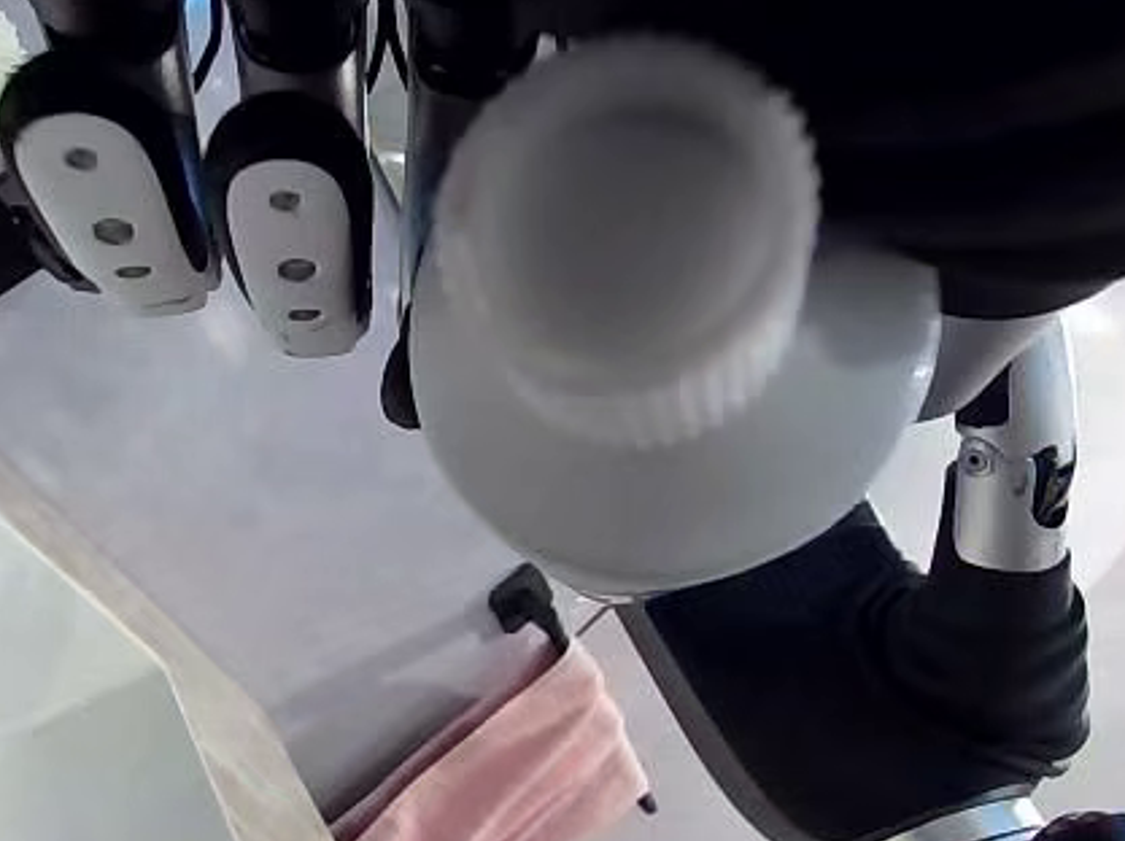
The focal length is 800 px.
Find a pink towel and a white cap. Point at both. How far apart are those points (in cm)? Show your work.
Pink towel: pixel (532, 772), depth ≈ 70.6 cm
White cap: pixel (629, 198), depth ≈ 5.8 cm
Offset across the image ≈ 36.5 cm
Depth offset = 70.6 - 5.8 = 64.8 cm
Straight-line distance = sqrt(offset across the image^2 + depth offset^2) = sqrt(36.5^2 + 64.8^2) = 74.4 cm
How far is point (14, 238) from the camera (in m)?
0.369
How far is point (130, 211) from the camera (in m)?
0.100
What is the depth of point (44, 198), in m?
0.095
